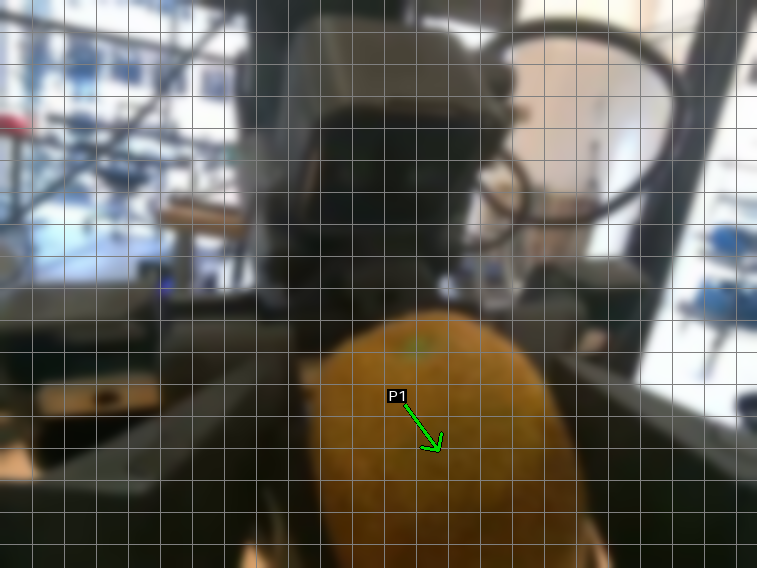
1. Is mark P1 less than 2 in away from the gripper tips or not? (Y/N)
Y.
